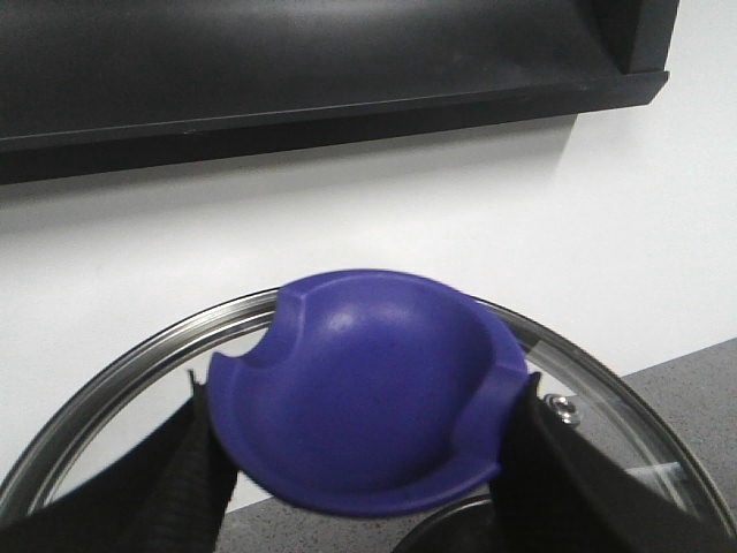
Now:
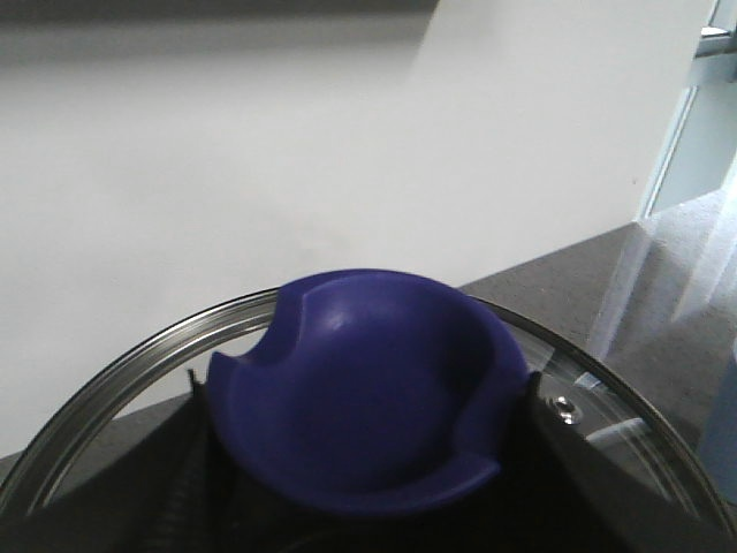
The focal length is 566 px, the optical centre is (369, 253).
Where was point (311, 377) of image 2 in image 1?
moved
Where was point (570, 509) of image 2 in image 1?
on the gripper
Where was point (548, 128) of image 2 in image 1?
[694, 223]
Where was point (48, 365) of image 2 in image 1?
hidden
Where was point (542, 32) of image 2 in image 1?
[681, 137]
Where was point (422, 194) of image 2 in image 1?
[565, 291]
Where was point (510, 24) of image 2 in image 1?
[647, 133]
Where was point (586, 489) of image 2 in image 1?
on the gripper
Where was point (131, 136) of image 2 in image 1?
[319, 255]
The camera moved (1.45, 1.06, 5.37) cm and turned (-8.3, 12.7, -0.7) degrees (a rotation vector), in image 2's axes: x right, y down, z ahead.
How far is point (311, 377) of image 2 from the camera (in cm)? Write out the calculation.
Same point in image 1: it moved, so can't triangulate
Depth ≈ 11.6 cm
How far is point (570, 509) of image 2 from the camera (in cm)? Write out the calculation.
Same point in image 1: it moves with the camera, so can't triangulate
Depth ≈ 8.5 cm
